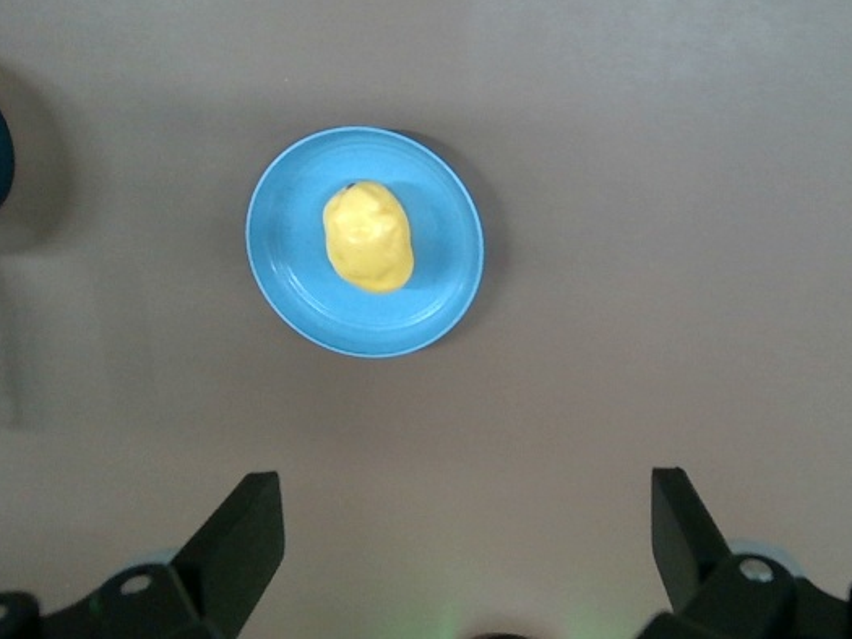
**Question:** Point the gripper at the potato @ 369,239: going by the camera picture, up or down?
**Answer:** Up.

**Question:** Point the gripper at the plate @ 448,244: going by the camera picture, up or down?
**Answer:** Up.

**Question:** distance camera the potato @ 369,239
**Answer:** 479 millimeters.

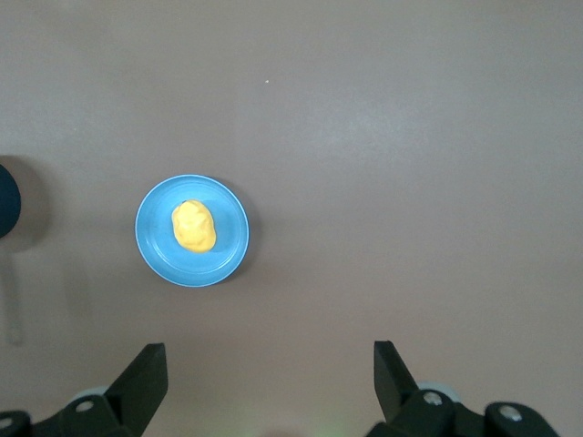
**Question:** distance camera the potato @ 194,227
**Answer:** 573 millimeters.

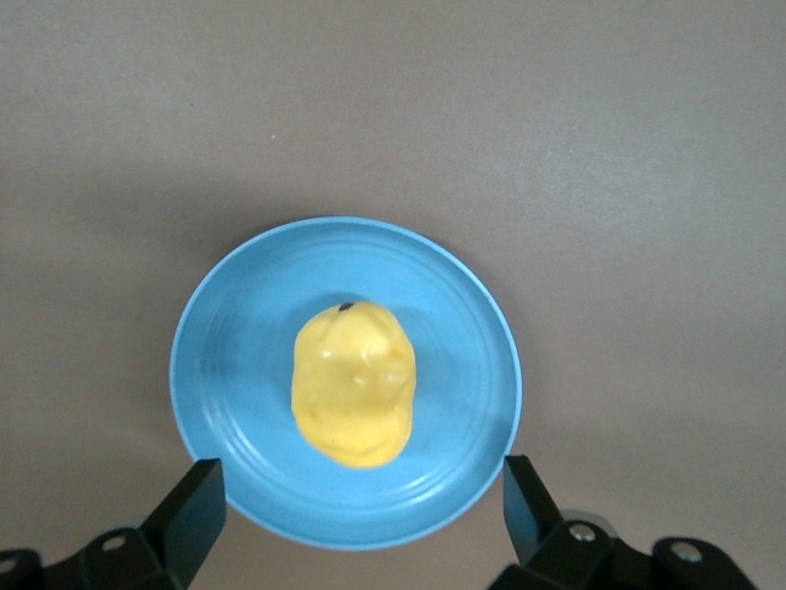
**Question:** distance camera the yellow potato @ 351,382
**Answer:** 230 millimeters.

